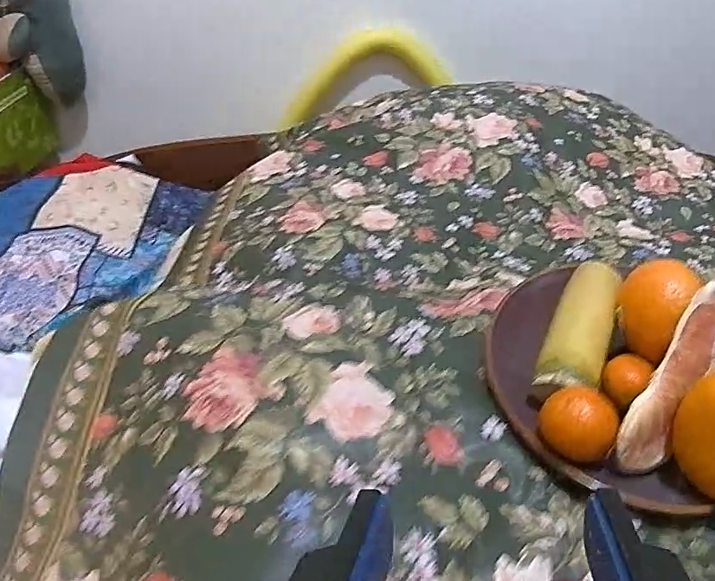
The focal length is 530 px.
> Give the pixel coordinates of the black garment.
Not in frame
> Give the pixel coordinates of the patchwork quilt.
(56, 242)
> Between the point at (694, 335) and the floral cloth at (335, 364), how far is it? Use centimeters. No need to be exact.
19
> Where in the image can you see the brown plate?
(511, 338)
